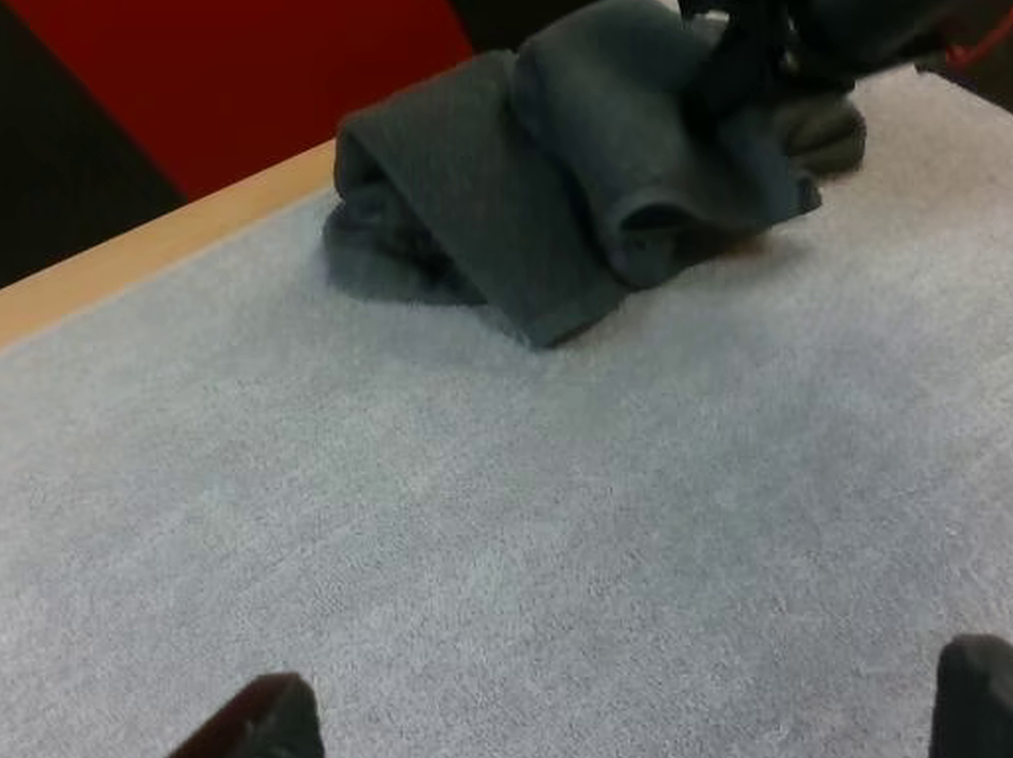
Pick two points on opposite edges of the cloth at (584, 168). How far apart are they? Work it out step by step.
Actual span ~ 11.6 cm
Edge pixels: (525, 45), (641, 287)
Span in the image = sqrt((641 - 525)**2 + (287 - 45)**2) = 268 px
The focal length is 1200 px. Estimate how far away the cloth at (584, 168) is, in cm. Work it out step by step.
Depth = focal length * actual span / span in the image = 1200 * 11.6 / 268 = 51.9 cm
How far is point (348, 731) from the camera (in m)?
0.410
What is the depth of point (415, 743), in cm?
40.6
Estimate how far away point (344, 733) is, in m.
0.409
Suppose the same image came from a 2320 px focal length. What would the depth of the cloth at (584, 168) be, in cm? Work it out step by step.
Depth = focal length * actual span / span in the image = 2320 * 11.6 / 268 = 100.4 cm
